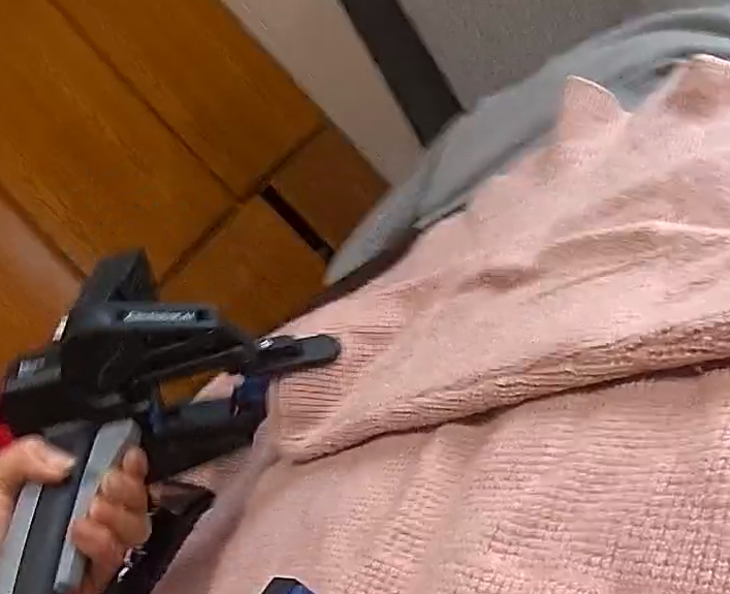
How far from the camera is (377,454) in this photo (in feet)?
0.846

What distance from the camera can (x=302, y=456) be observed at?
0.311 metres

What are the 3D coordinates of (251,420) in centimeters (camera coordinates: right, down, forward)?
(-6.3, 6.5, 34.0)

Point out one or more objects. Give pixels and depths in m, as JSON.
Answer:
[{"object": "grey garment", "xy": [519, 116], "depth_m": 0.809}]

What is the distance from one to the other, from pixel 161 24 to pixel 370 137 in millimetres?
647

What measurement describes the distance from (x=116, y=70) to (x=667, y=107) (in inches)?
54.41

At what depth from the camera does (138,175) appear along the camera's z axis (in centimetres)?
133.1

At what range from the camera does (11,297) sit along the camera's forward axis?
3.642 ft

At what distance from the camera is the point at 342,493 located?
255 mm

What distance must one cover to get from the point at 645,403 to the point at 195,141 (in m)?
1.416

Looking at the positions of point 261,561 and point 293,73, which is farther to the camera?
point 293,73

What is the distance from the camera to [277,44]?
5.314 feet

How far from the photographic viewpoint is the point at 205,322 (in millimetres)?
300

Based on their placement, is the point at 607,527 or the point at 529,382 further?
the point at 529,382

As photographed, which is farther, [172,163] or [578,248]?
[172,163]

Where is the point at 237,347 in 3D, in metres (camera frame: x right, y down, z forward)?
(-0.063, 0.023, 0.311)

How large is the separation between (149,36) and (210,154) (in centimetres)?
37.5

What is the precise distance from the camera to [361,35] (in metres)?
1.281
